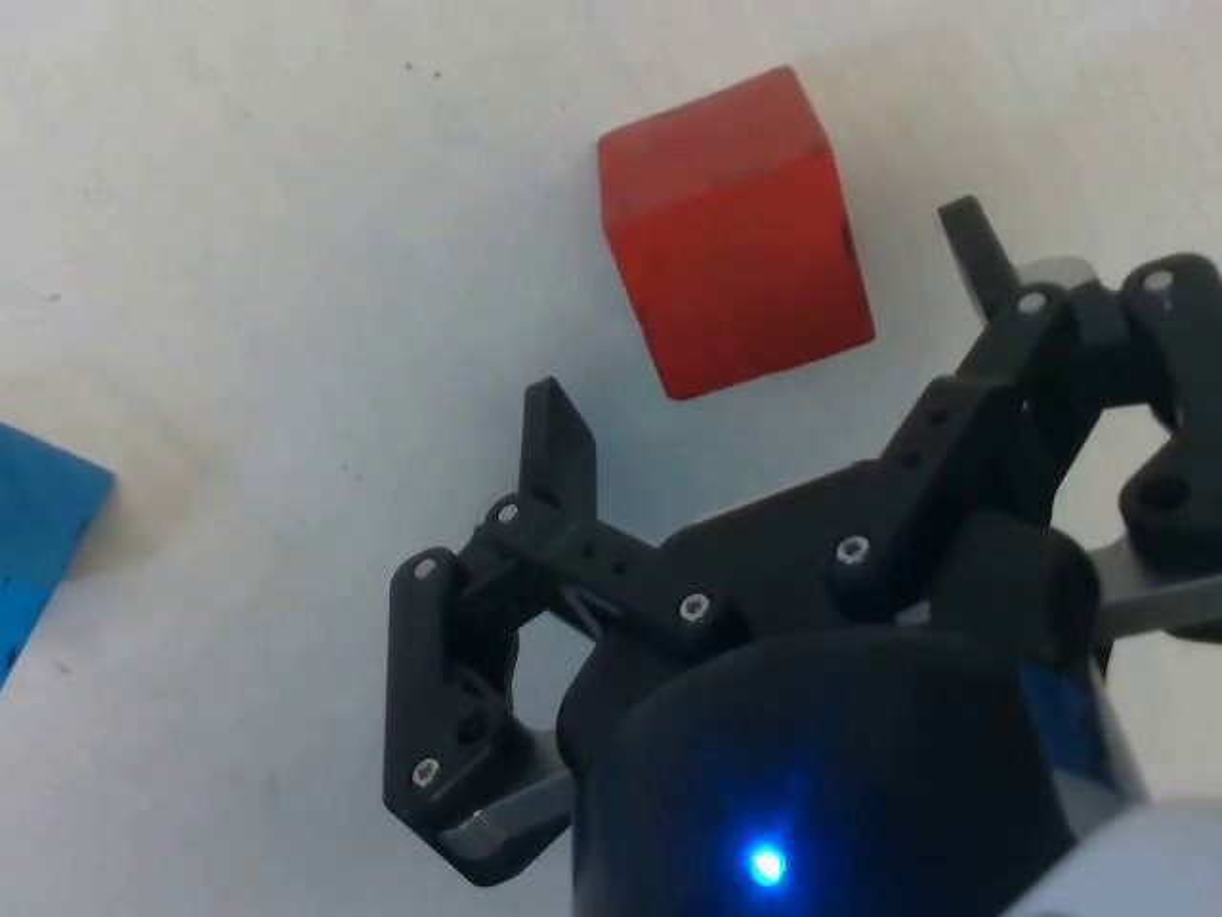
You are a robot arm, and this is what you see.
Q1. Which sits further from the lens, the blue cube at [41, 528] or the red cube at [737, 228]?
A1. blue cube

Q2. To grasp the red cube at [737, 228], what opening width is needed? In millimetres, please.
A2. 47

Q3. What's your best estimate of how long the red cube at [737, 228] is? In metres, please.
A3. 0.066

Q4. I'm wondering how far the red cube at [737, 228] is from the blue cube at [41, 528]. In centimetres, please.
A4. 19.8

